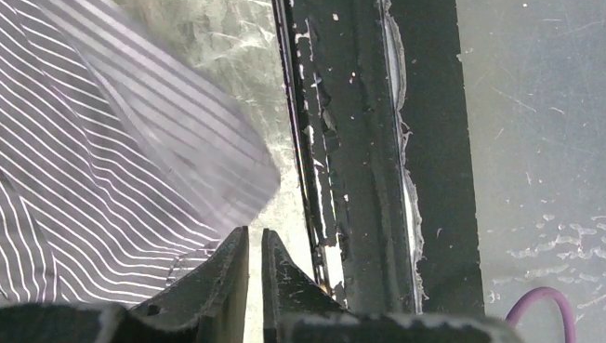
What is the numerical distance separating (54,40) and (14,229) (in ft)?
0.371

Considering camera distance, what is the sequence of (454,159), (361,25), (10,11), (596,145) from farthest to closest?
1. (596,145)
2. (454,159)
3. (361,25)
4. (10,11)

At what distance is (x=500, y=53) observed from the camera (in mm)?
298

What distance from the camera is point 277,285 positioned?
0.291 ft

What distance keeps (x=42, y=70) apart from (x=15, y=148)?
0.048 m

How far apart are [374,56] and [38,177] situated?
0.224 metres

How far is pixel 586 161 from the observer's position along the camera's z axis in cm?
32.8

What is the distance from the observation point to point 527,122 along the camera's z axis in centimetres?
30.9

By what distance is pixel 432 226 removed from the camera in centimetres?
29.3

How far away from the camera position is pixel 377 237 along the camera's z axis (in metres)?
0.287

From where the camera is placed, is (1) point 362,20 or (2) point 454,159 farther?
(2) point 454,159

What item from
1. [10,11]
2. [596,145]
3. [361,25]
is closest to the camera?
[10,11]

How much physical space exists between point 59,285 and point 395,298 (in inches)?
8.93

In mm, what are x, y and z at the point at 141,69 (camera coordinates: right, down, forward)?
(-97, -61, 236)

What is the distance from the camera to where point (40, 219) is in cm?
22.6

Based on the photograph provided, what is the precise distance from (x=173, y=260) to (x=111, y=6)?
0.518 feet

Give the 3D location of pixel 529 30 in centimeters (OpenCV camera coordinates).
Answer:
(16.1, -10.1, 30.3)

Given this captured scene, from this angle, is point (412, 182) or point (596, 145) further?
point (596, 145)

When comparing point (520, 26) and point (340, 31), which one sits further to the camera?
point (520, 26)

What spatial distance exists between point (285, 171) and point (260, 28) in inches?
3.61

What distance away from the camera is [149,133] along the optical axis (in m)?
0.240

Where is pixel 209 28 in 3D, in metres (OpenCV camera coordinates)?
(-0.058, -0.087, 0.246)

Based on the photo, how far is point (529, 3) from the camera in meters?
0.301
